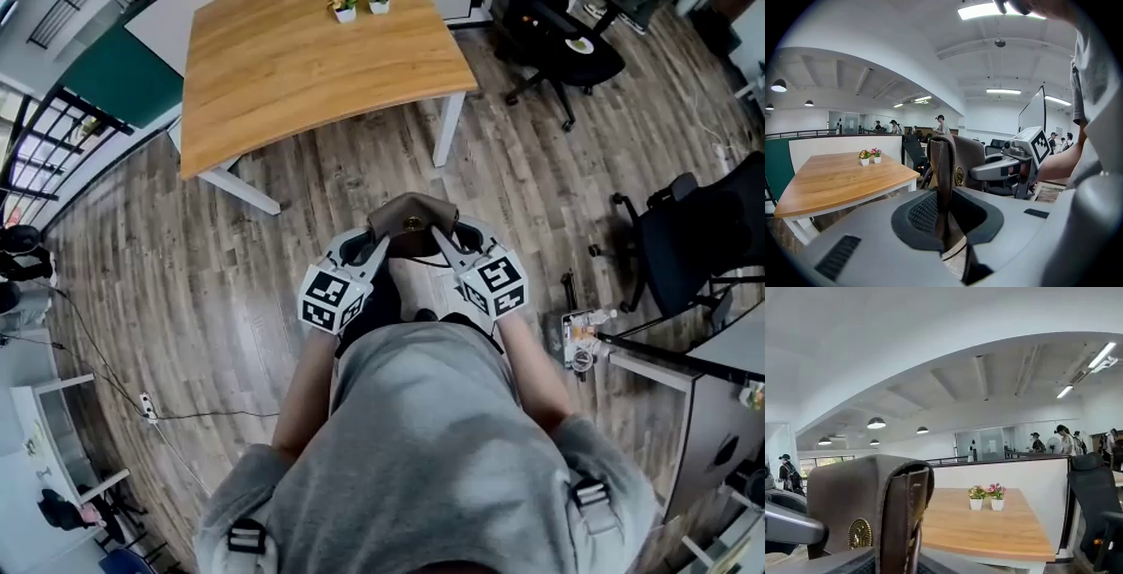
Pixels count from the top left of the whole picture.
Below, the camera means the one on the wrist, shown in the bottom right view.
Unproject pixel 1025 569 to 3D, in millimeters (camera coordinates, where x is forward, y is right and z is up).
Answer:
(450, 366, -501)

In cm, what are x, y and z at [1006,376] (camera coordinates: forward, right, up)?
(576.9, 226.0, 195.4)

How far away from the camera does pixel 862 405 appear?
508.1cm

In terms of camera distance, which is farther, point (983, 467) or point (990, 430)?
point (990, 430)

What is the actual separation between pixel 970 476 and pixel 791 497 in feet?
5.031

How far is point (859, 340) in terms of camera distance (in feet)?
7.605

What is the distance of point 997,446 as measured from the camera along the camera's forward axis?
6.982 m

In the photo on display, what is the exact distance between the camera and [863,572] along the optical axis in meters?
0.053

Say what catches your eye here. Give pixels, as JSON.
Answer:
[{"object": "round brass badge", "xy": [861, 534]}]

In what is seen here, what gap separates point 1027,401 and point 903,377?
20.358 feet

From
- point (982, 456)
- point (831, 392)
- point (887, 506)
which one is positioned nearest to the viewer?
point (887, 506)

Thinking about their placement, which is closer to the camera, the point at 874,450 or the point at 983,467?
the point at 983,467

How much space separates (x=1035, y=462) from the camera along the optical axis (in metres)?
1.376

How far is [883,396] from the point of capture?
16.303ft

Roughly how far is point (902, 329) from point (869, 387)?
94.2 centimetres

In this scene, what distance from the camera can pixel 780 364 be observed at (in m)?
2.303

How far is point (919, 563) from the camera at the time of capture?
0.069m

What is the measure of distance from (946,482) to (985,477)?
16.30 inches
